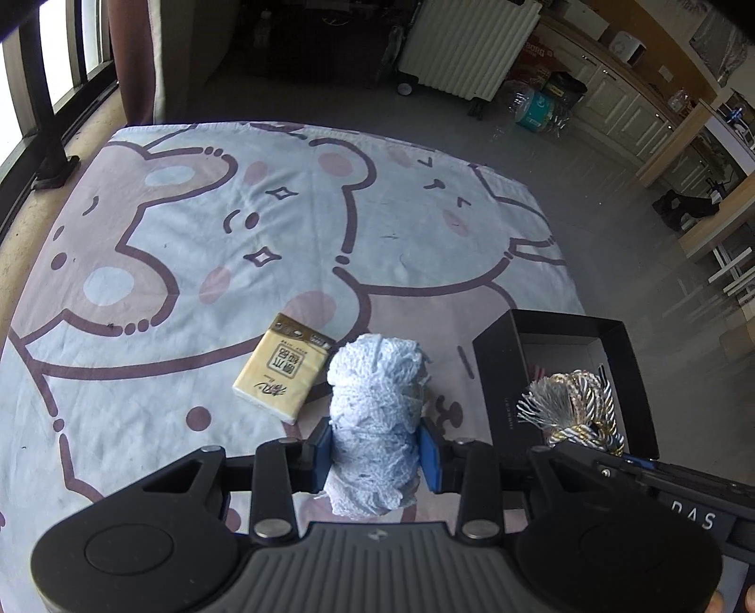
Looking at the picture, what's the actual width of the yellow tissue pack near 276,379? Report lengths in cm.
5.3 cm
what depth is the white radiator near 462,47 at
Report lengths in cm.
79.0 cm
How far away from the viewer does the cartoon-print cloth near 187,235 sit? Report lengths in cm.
31.8 cm
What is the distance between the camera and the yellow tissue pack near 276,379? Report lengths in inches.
10.1 in
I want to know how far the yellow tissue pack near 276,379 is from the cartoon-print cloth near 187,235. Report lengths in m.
0.196 m
